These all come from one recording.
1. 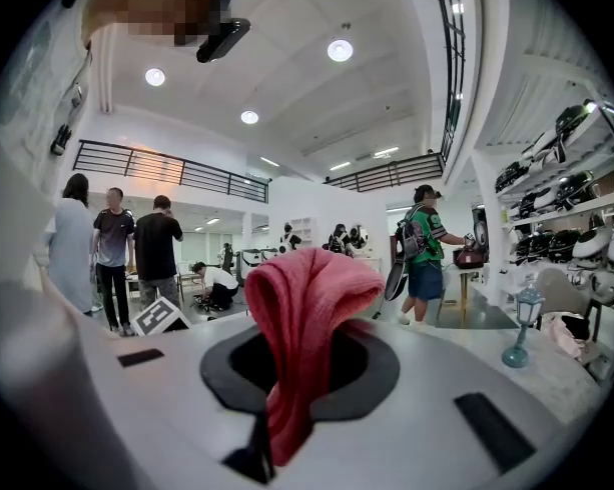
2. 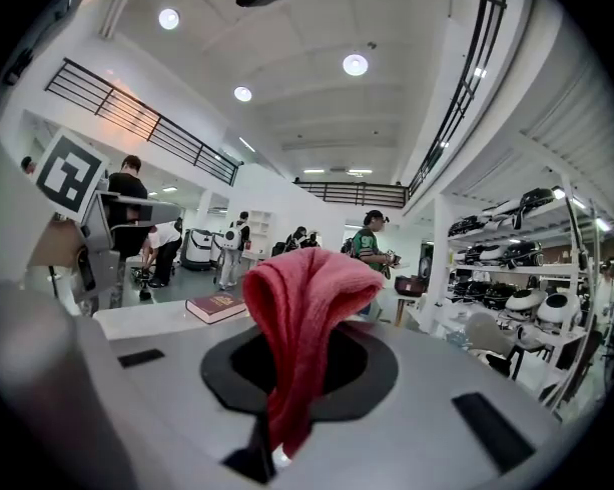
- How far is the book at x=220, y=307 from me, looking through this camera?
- ~54cm.
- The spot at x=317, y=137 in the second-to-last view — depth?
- ~497cm.
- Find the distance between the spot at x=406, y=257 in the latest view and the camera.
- ~472cm.
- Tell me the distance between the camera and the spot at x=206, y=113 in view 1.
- ~298cm.
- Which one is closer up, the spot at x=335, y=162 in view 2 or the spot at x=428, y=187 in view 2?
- The spot at x=428, y=187 in view 2.
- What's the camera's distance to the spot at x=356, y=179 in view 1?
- ~477cm.
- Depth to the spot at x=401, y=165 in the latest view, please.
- ~472cm.
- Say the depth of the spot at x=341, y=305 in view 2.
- ~8cm.
